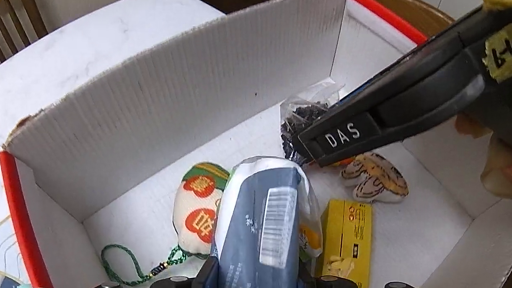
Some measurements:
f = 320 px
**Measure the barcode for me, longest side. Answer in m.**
The overall length of the barcode works out to 0.034 meters.

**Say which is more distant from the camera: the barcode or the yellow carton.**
Seen from the camera, of the barcode and the yellow carton the further one is the yellow carton.

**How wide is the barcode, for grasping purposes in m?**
The estimated width of the barcode is 0.013 meters.

